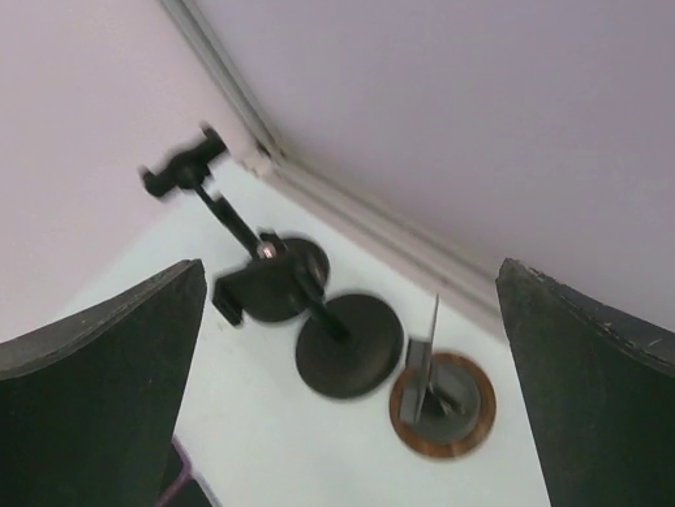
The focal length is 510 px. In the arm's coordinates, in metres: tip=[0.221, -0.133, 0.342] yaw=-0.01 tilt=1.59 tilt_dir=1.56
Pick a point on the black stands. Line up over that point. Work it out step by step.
Black stands: at (348, 348)
Going straight down, the gripper lands at: (507, 498)
Offset right in the image ≈ -0.119 m
Offset up in the image ≈ 0.130 m
Image right, in the arm's axes = (cos(yaw), sin(yaw)) = (cos(-0.01), sin(-0.01)) = (1.000, -0.010)
Image up, in the arm's axes = (-sin(yaw), cos(yaw)) = (0.010, 1.000)
Move = offset right × image right + offset up × image up = -0.119 × (1.000, -0.010) + 0.130 × (0.010, 1.000) = (-0.118, 0.131) m
New position = tip + move = (0.221, -0.133) + (-0.118, 0.131) = (0.103, -0.002) m
Distance to move = √((-0.118)² + 0.131²) = 0.176 m
Lined up before the move (within 0.02 m)? 0.176 ≥ 0.02, so no
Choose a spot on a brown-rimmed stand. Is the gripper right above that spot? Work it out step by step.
Brown-rimmed stand: at (443, 403)
Going straight down, the gripper lands at: (507, 498)
Offset right in the image ≈ -0.036 m
Offset up in the image ≈ 0.069 m
Image right, in the arm's axes = (cos(yaw), sin(yaw)) = (cos(-0.01), sin(-0.01)) = (1.000, -0.010)
Image up, in the arm's axes = (-sin(yaw), cos(yaw)) = (0.010, 1.000)
Move = offset right × image right + offset up × image up = -0.036 × (1.000, -0.010) + 0.069 × (0.010, 1.000) = (-0.035, 0.069) m
New position = tip + move = (0.221, -0.133) + (-0.035, 0.069) = (0.186, -0.064) m
Distance to move = √((-0.035)² + 0.069²) = 0.077 m
Lined up (within 0.02 m)? 0.077 ≥ 0.02, so no
